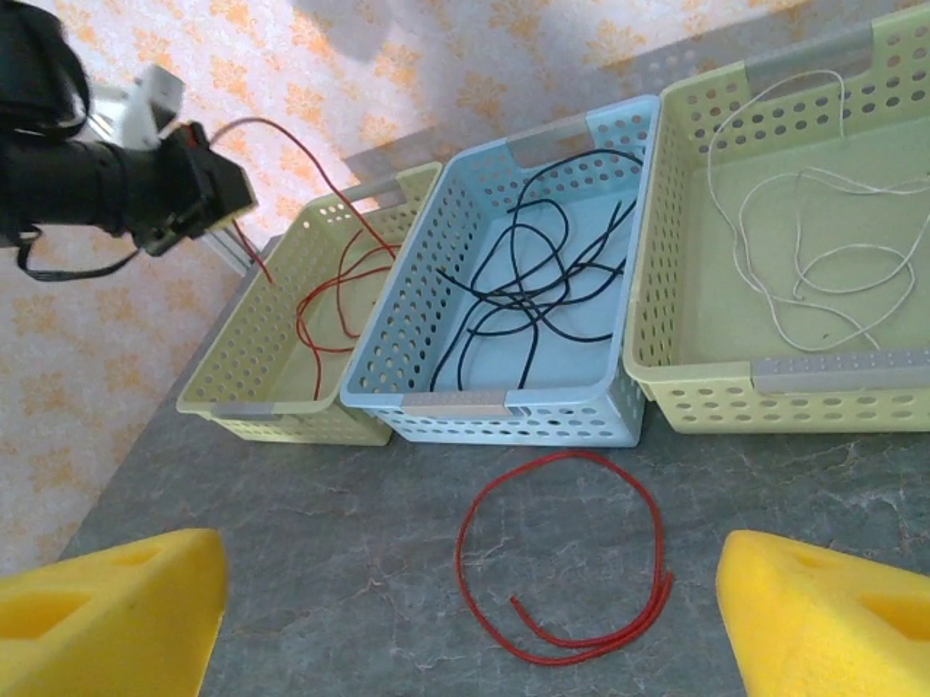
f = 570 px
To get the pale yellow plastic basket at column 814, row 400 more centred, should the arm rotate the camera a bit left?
no
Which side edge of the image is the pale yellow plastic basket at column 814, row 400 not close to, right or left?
left
